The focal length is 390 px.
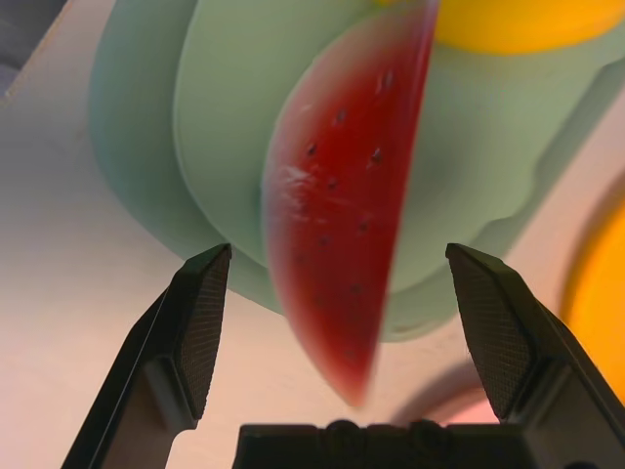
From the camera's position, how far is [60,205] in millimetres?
153

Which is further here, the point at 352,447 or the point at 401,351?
the point at 401,351

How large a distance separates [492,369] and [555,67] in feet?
0.548

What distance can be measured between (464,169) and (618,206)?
11.2 centimetres

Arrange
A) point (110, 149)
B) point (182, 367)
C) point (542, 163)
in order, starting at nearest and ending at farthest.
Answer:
point (182, 367)
point (110, 149)
point (542, 163)

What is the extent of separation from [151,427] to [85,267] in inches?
4.20

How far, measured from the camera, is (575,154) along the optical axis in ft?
0.675

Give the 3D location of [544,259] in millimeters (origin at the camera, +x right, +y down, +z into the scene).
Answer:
(138, 15, 221)

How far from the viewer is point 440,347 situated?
0.219 metres

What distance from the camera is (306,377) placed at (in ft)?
0.660

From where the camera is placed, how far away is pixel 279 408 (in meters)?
0.202

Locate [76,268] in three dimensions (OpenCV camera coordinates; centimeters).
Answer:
(-9.7, 1.4, 16.0)

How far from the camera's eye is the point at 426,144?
182mm

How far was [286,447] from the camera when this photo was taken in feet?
0.201

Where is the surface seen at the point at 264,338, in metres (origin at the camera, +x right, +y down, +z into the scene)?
(-0.021, 0.051, 0.189)

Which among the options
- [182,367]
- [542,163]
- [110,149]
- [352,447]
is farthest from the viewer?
[542,163]

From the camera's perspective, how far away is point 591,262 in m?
0.229

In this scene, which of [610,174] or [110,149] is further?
[610,174]

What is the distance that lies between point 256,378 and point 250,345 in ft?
0.064

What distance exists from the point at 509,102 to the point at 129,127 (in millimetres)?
175

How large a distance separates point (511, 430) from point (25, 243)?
0.176m

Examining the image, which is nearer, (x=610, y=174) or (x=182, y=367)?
(x=182, y=367)

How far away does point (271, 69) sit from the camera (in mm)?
156
